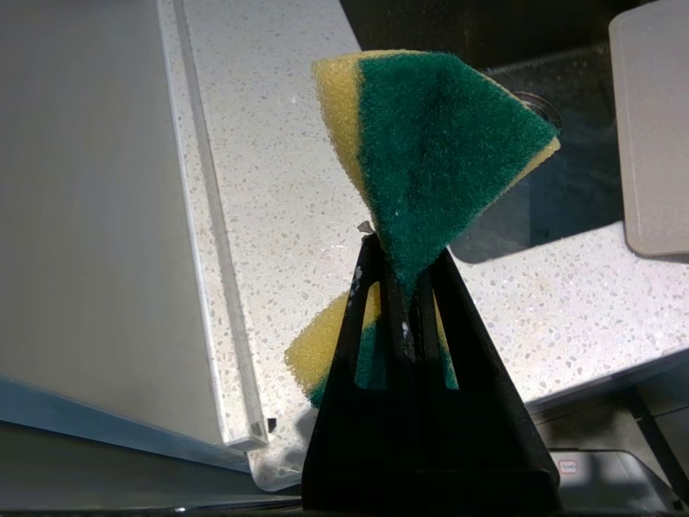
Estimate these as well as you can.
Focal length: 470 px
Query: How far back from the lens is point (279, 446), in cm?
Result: 30 centimeters
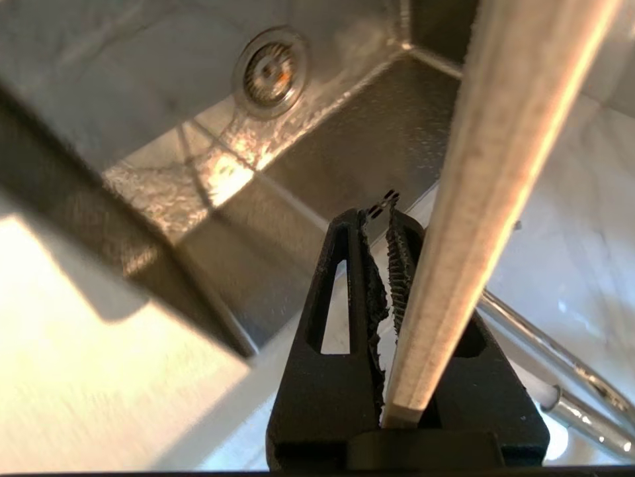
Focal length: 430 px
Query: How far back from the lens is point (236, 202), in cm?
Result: 59 centimeters
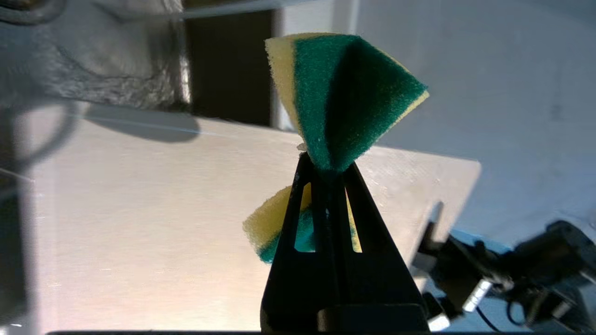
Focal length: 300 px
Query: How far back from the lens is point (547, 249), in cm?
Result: 34 centimeters
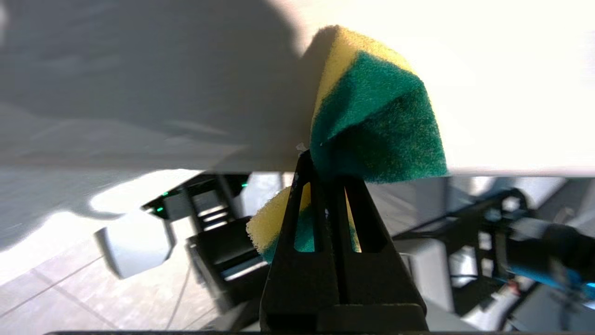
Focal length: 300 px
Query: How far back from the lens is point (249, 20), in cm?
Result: 18 centimeters
